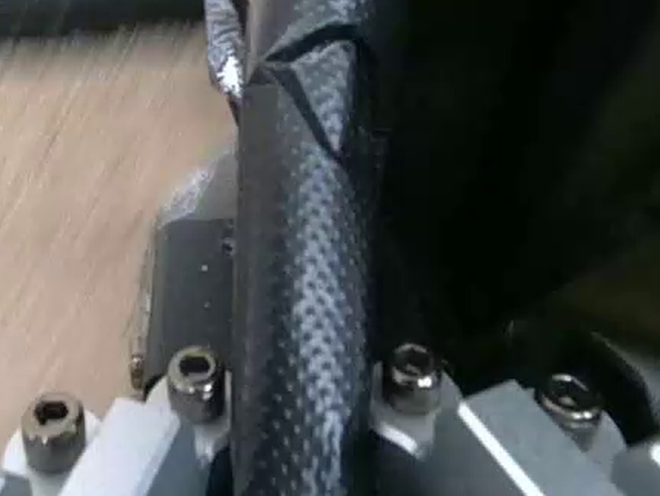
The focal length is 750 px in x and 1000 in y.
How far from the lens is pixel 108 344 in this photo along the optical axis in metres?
0.407

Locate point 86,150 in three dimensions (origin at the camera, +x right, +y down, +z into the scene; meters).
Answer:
(-0.151, -0.045, 0.449)

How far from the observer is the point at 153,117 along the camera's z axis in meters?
0.469

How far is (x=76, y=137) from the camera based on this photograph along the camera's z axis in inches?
17.70

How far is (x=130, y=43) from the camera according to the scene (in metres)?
0.486

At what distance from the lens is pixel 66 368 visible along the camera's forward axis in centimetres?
39.5

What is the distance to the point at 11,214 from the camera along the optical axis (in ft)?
1.381

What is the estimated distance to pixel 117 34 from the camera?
486 millimetres

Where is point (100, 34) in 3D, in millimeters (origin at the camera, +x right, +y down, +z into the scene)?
(-154, -107, 482)

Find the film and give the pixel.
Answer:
[331,42]

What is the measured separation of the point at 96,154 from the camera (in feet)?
1.475
